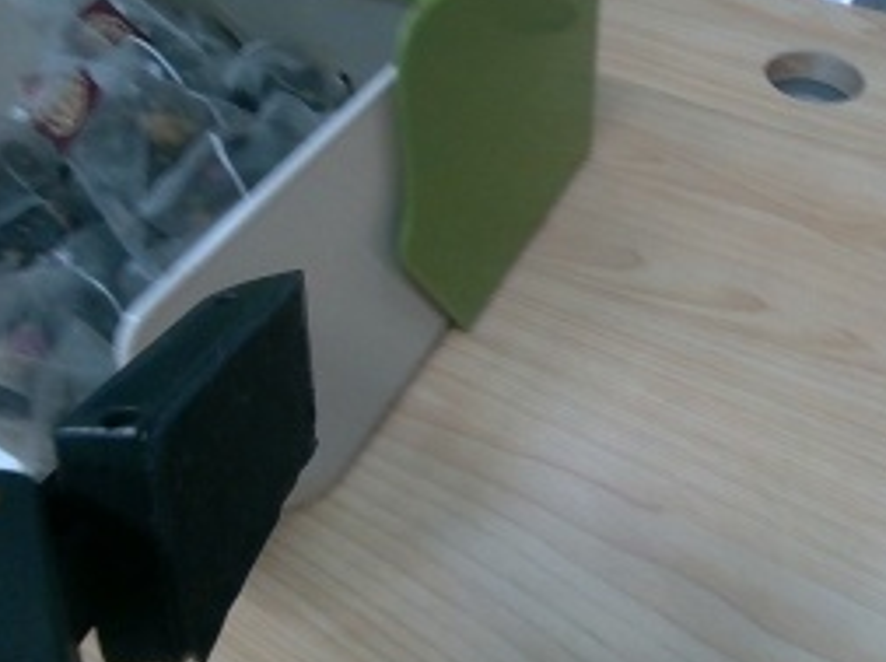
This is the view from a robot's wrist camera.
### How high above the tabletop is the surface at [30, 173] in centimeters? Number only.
10.0

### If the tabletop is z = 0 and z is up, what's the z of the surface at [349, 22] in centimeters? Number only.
9.9

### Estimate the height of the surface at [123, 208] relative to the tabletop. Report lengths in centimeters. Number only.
9.9

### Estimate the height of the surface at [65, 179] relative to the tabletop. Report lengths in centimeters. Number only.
9.8

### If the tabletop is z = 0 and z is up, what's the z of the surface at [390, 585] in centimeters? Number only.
0.0

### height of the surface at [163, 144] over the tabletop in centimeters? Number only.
10.7

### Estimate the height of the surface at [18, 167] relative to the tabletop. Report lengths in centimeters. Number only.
10.2

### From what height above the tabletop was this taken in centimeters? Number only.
21.7

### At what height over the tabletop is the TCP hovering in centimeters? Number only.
13.0

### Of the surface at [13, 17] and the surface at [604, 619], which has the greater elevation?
surface at [13, 17]

